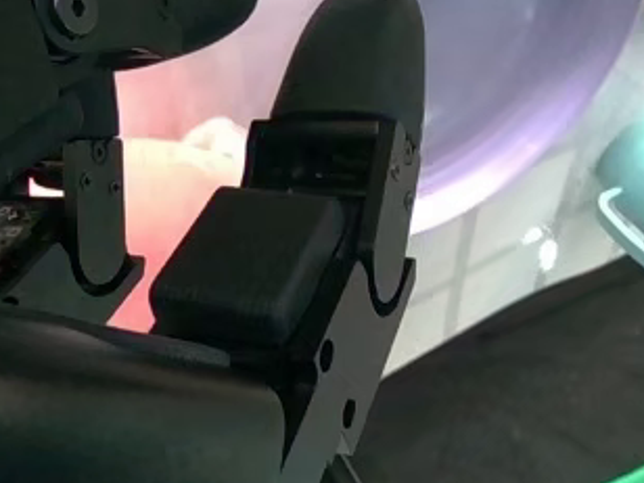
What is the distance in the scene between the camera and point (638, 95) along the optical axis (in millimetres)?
522

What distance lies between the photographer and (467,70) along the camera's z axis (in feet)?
1.319

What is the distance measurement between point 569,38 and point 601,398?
63.4 centimetres

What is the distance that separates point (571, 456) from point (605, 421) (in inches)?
2.39

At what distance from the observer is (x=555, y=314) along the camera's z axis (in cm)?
98.8

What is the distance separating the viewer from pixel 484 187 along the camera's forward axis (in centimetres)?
44.4

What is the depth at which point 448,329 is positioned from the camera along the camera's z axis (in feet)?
2.127

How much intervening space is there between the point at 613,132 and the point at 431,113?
18.9 cm

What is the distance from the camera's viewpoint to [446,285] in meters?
0.584

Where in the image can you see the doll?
(176, 162)

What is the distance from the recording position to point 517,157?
1.459 feet

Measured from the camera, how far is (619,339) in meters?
0.981

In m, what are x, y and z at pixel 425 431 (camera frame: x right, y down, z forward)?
(0.111, 0.205, 0.901)

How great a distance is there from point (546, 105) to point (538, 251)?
216 millimetres

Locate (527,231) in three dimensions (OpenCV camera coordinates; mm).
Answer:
(146, -8, 589)
